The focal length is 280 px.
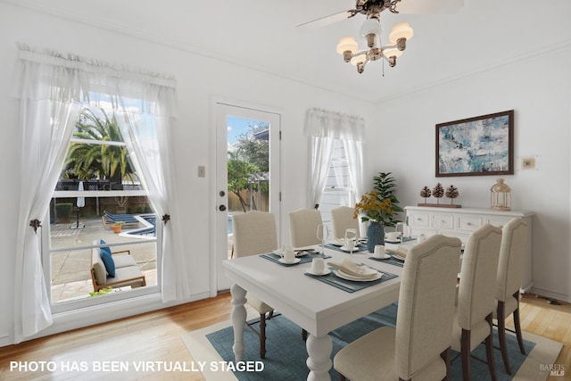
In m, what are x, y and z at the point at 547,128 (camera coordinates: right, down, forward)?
(2.92, -0.69, 3.11)

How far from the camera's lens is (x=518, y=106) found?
10.8 feet

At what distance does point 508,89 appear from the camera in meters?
3.38

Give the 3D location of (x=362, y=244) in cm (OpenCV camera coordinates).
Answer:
(66, 46, 238)

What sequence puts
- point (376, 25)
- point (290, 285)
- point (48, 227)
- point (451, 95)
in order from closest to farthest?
point (290, 285)
point (376, 25)
point (48, 227)
point (451, 95)

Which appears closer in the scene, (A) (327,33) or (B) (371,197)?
(B) (371,197)

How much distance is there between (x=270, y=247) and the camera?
2443 mm

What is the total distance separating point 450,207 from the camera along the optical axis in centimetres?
363

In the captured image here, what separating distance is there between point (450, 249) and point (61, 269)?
303 centimetres

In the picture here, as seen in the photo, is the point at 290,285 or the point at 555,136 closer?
the point at 290,285

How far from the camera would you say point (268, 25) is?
103 inches

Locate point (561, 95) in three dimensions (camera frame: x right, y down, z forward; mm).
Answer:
(2988, -1033, 3020)

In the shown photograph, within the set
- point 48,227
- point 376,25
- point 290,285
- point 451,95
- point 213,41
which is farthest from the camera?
point 451,95

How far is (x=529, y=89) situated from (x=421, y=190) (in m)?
1.69

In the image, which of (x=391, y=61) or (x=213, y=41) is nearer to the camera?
(x=391, y=61)

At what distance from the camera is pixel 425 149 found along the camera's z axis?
422 cm

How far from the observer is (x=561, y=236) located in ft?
9.98

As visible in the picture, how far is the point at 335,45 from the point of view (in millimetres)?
3014

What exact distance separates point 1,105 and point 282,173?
107 inches

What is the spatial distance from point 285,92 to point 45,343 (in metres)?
3.55

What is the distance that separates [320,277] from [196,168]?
6.74 feet

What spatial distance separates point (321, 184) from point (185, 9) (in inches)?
104

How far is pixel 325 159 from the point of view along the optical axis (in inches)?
164
